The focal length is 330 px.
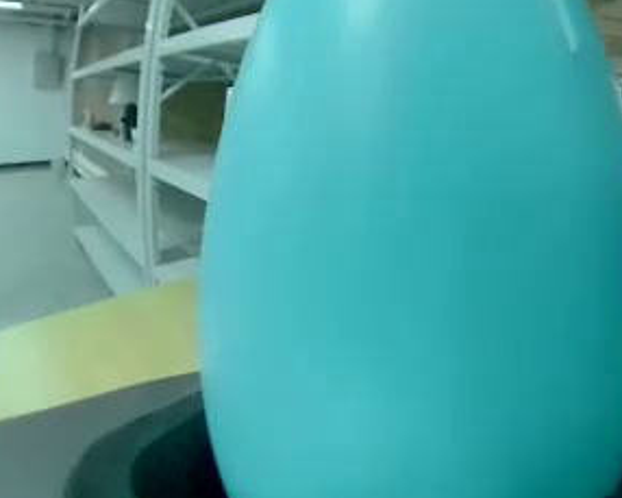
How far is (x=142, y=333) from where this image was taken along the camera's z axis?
2.564ft

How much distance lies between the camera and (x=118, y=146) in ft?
5.02

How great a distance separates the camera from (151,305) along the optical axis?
2.905 ft

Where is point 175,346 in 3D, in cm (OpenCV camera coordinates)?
(-30.9, 22.0, 75.4)

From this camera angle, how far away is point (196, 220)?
179.4cm

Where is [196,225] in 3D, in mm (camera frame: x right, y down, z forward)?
(-587, -113, 1725)

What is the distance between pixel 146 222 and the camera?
1309 millimetres

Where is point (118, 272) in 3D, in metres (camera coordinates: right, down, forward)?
(-1.217, 0.170, 2.076)

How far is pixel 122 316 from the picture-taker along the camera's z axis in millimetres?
833

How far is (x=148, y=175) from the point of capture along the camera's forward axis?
4.029ft

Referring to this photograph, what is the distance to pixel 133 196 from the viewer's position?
2.26m

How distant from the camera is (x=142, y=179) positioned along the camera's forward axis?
1260 millimetres
